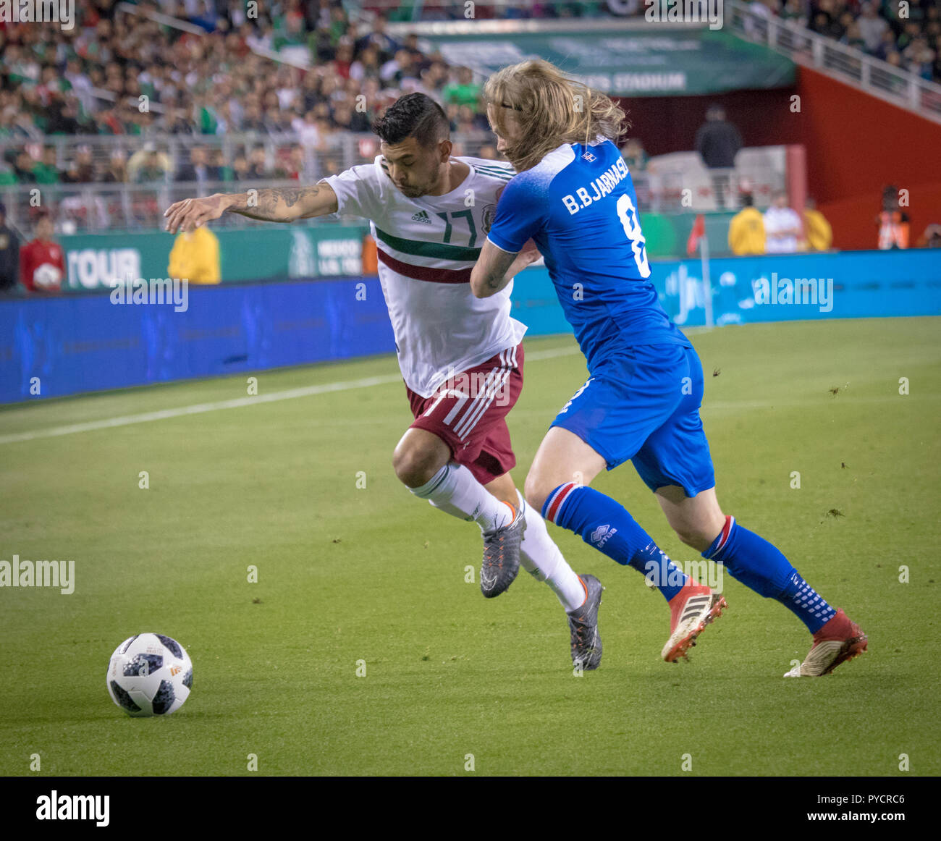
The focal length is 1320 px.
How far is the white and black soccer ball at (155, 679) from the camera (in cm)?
480.5
